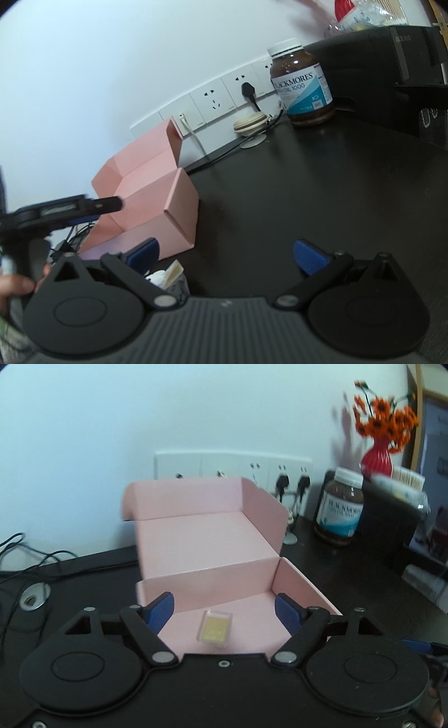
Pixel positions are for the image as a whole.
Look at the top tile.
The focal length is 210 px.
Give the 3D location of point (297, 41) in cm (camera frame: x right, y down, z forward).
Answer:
(12.7, -26.4, 27.9)

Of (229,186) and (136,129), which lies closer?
(229,186)

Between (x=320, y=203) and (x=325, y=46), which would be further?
(x=325, y=46)

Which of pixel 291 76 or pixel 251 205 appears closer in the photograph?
pixel 251 205

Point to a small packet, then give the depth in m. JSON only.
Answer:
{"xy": [172, 276], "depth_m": 0.171}

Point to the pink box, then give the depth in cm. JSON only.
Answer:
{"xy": [157, 201], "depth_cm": 32.9}

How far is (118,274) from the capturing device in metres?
0.069

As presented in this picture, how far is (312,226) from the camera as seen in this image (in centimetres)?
17.4

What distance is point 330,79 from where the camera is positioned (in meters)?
0.338

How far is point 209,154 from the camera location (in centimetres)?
50.1

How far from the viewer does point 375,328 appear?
0.036 metres

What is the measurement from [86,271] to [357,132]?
1.131ft

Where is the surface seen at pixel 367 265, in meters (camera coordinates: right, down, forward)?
(0.065, 0.034, 0.075)

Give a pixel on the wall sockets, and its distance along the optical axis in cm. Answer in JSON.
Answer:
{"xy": [213, 103], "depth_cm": 47.0}

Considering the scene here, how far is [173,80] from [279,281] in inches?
18.73

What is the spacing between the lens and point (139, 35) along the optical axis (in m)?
0.376

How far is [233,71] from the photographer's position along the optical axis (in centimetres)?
44.5

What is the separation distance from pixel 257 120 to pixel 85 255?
41.5 cm

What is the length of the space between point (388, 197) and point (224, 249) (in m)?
0.172

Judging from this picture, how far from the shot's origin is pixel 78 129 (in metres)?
0.440

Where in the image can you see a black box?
(392, 70)
